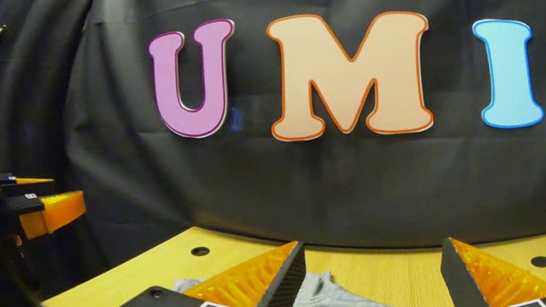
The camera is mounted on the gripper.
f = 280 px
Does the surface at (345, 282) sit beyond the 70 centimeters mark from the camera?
no
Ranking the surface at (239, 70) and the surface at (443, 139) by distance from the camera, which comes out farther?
the surface at (239, 70)
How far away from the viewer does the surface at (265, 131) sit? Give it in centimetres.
60.0 centimeters
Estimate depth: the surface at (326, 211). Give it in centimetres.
61.1 centimeters
